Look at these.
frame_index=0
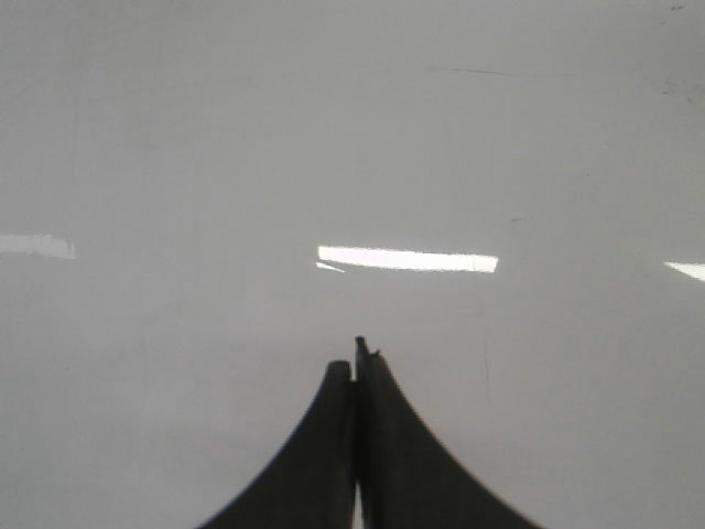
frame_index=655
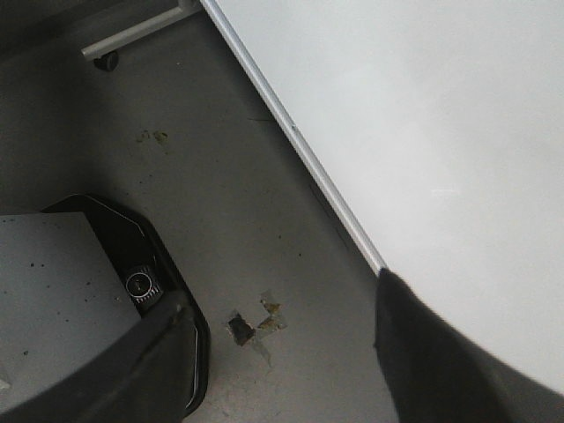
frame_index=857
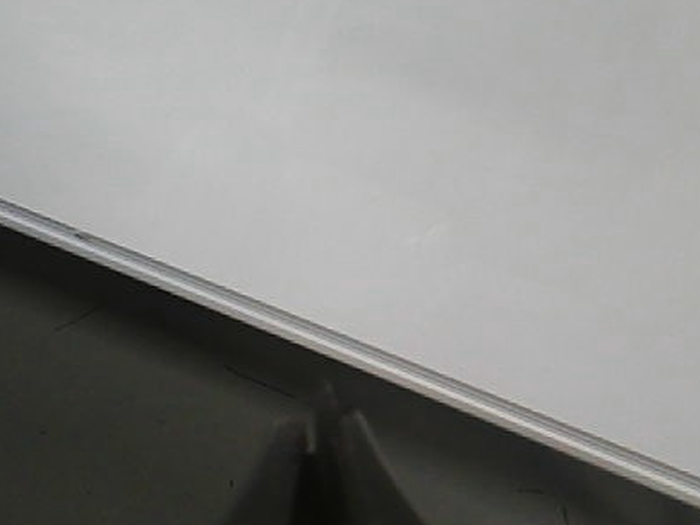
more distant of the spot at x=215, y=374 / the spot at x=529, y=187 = The spot at x=215, y=374.
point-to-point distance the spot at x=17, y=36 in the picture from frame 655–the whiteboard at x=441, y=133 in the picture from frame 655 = 98.2cm.
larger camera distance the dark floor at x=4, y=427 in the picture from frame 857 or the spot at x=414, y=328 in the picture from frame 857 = The dark floor at x=4, y=427 in the picture from frame 857.
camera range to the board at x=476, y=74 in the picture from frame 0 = 35.2cm.
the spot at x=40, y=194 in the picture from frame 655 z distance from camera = 91.8cm.
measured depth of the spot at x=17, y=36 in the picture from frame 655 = 94.5cm.
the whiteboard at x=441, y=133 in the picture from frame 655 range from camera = 33.0cm.
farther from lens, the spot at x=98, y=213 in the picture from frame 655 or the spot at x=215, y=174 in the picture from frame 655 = The spot at x=215, y=174 in the picture from frame 655.
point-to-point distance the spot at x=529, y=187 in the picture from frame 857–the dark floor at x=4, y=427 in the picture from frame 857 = 80.9cm.
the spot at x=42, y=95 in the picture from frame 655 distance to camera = 96.2cm.
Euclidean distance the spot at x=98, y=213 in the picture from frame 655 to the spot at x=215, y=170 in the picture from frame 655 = 26.1cm.
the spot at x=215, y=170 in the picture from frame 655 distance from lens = 97.5cm.
